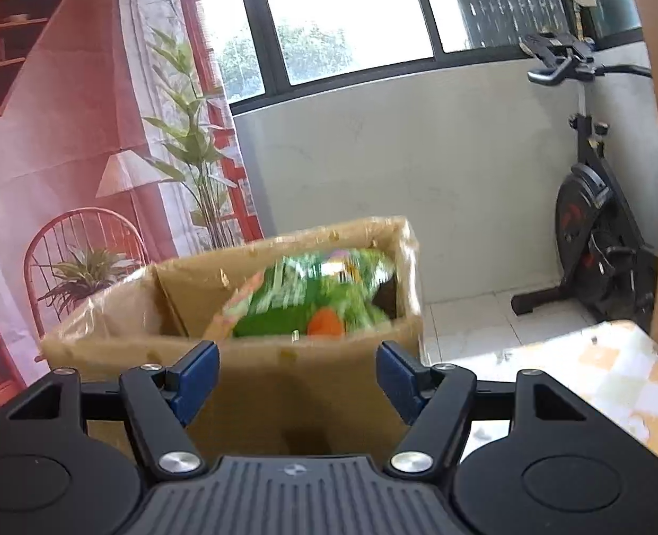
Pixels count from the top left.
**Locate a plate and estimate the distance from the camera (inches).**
This image doesn't seem to have a plate in it.

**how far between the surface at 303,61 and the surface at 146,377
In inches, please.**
79.4 inches.

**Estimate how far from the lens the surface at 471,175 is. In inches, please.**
63.7 inches.

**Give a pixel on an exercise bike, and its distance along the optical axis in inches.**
601,216, 43.9 inches

